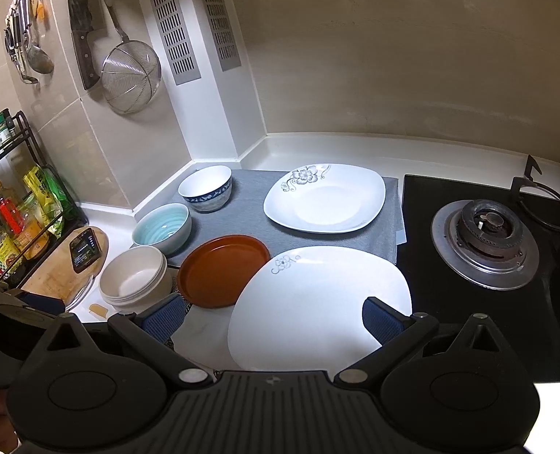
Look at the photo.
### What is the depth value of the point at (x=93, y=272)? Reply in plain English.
The camera is separated from the point at (x=93, y=272) by 45.4 cm.

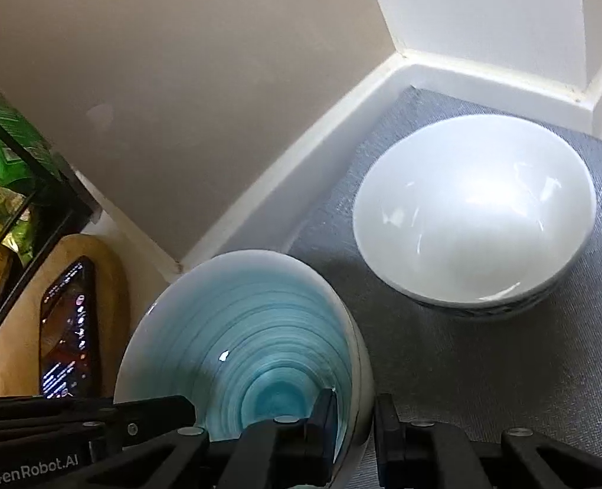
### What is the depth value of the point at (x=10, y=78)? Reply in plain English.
The camera is separated from the point at (x=10, y=78) by 15.9 cm.

